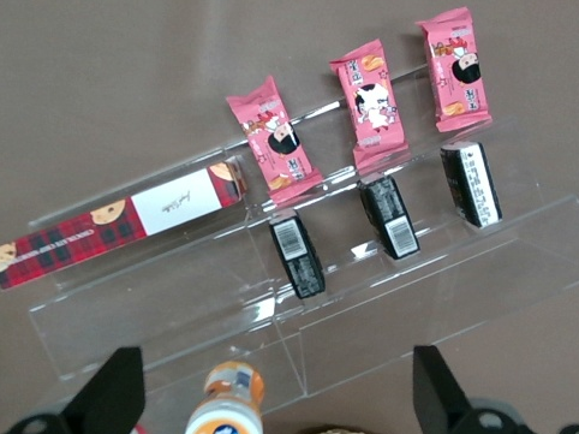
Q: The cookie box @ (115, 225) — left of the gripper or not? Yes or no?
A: yes
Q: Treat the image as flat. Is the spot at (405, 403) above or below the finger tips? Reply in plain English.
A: In the image, the spot at (405, 403) is below the finger tips.
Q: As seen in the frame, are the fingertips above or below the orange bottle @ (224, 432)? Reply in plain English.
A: In the frame, the fingertips are above the orange bottle @ (224, 432).
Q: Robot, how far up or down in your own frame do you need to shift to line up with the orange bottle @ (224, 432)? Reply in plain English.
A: Move 5.2 inches down.
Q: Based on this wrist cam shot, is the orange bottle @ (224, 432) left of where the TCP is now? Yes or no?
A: yes
